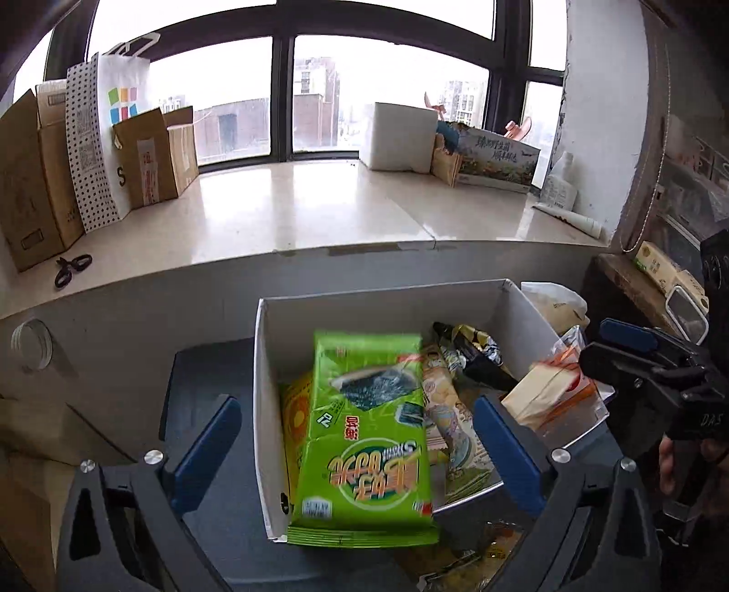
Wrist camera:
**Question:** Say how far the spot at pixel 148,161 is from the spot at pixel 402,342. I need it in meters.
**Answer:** They're about 0.612 m apart.

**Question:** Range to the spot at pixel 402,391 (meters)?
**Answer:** I'd estimate 0.154 m.

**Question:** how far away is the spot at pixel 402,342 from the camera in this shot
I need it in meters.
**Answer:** Roughly 0.177 m from the viewpoint.

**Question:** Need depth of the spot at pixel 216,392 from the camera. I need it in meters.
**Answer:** I'd say 0.302 m.

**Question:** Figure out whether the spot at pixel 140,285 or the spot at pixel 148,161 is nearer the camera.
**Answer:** Going with the spot at pixel 140,285.

